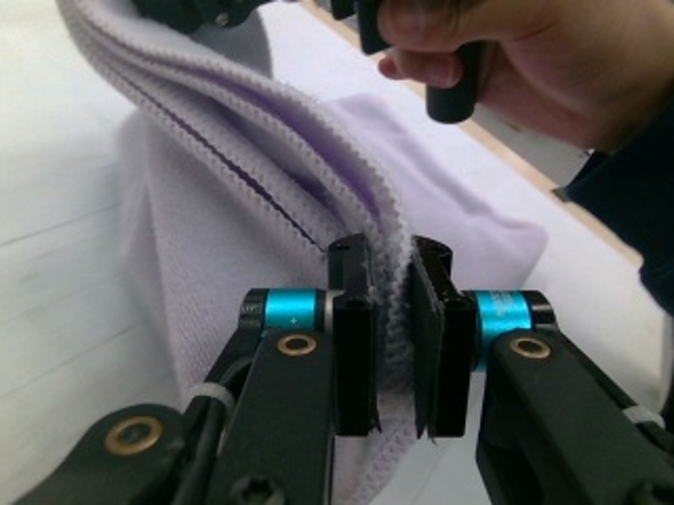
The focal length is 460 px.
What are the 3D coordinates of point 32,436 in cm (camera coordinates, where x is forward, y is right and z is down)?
(13.6, -9.1, 5.5)

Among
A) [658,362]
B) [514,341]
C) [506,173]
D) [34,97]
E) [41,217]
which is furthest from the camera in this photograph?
[506,173]

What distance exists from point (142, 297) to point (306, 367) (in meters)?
0.139

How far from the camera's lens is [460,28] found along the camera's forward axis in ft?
0.502

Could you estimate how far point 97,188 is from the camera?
0.696 ft

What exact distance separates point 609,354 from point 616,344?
0.061 ft

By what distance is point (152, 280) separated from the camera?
184mm

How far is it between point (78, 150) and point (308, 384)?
0.214 meters

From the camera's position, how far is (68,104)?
9.55 inches

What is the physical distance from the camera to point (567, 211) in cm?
44.7

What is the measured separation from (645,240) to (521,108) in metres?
0.084

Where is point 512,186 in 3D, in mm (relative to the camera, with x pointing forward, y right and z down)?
(426, 165, -62)

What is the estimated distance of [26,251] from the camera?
17.5 centimetres

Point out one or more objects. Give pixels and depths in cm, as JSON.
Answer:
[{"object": "layered hem", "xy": [394, 316], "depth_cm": 9.7}]

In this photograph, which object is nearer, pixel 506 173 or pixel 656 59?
pixel 656 59

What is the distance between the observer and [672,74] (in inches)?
6.79

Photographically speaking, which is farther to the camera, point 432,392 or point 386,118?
point 386,118

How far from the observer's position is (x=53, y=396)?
0.146m
